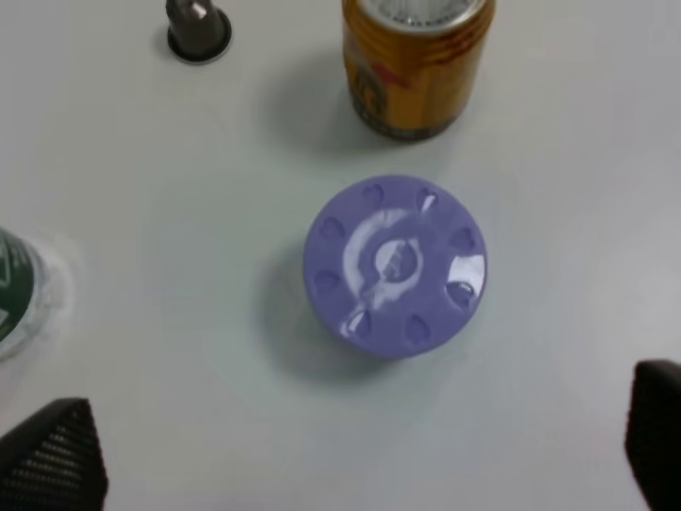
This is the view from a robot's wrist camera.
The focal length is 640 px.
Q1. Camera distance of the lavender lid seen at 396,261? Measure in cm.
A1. Looks like 26.2 cm.

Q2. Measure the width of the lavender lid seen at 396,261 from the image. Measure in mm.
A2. I'd say 75 mm.

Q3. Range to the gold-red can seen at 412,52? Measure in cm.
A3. Estimated at 26.5 cm.

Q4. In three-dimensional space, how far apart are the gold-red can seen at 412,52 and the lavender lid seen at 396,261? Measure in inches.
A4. Around 3.4 in.

